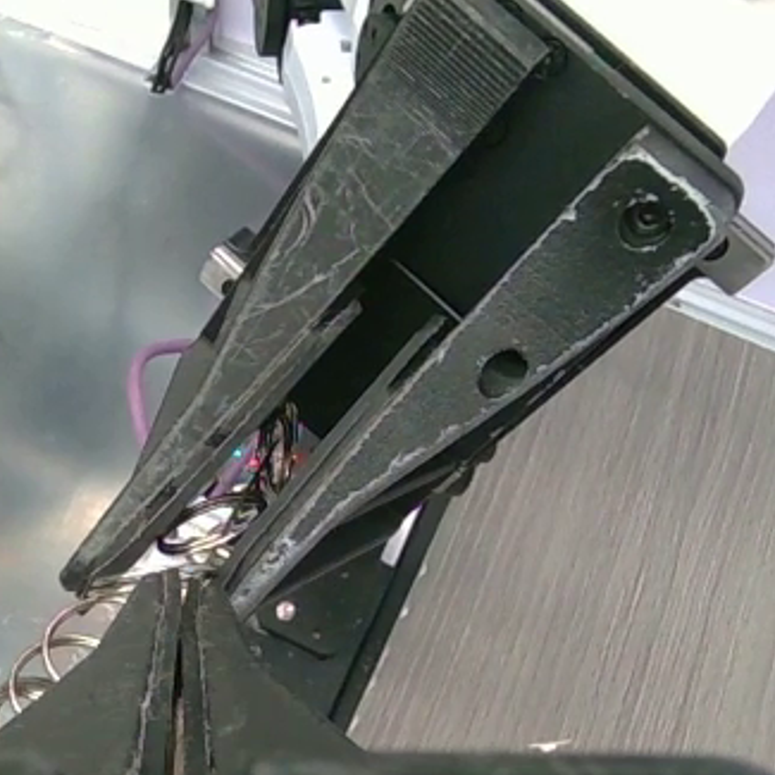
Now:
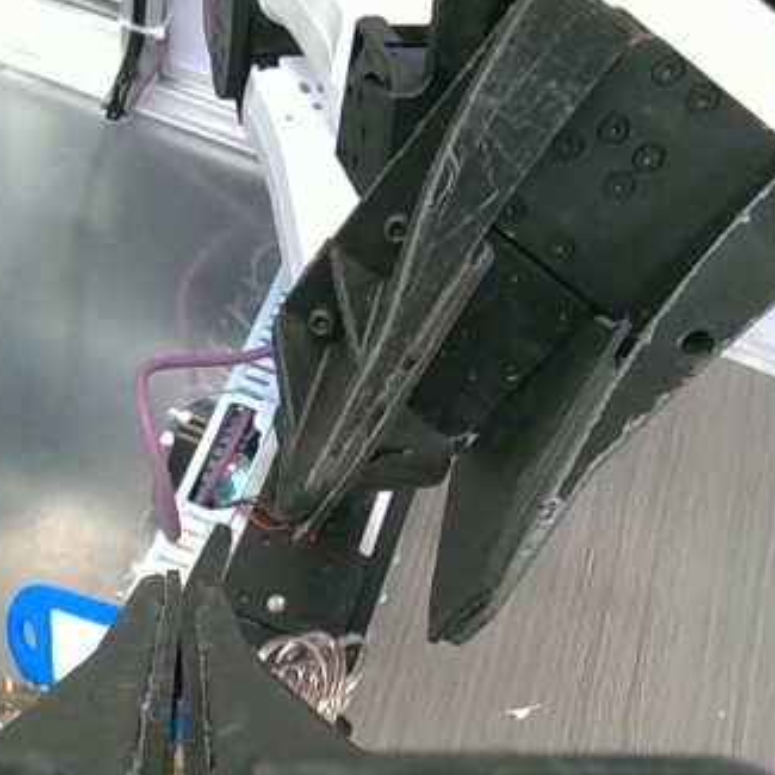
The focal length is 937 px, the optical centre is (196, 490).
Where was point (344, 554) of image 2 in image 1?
[365, 562]
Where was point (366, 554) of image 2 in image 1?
[389, 564]
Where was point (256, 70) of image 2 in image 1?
[295, 25]
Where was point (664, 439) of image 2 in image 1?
[735, 456]
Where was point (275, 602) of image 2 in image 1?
[284, 609]
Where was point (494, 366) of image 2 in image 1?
moved
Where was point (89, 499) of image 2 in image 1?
[98, 488]
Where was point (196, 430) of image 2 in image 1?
hidden
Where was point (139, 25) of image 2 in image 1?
out of view
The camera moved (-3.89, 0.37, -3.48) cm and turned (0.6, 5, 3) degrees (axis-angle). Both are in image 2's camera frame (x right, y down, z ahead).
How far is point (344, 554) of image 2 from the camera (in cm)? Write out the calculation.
Same point in image 1: (365, 562)
Lens distortion: small
Corrected for the turn = (365, 562) rotated by (-0.6, -5, -3) degrees = (286, 564)
Shift in x = 286 - 344 = -58 px
Pixels from centre = 286 - 196 = 90 px
Depth = (focal length * move right - pixels from centre * move ahead) / shift = (937 * (-3.89) - 90 * (-3.48)) / (-58) = (-3644.93 - (-313.2)) / (-58) = -3331.73 / (-58) = 57.4 cm
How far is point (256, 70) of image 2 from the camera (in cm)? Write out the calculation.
Same point in image 1: (295, 25)
Lens distortion: small
Corrected for the turn = (295, 25) rotated by (-0.6, -5, -3) degrees = (189, 37)
Shift in x = 189 - 256 = -67 px
Pixels from centre = 189 - 196 = -7 px
Depth = (focal length * move right - pixels from centre * move ahead) / shift = (937 * (-3.89) - (-7) * (-3.48)) / (-67) = (-3644.93 - 24.36) / (-67) = -3669.29 / (-67) = 54.8 cm
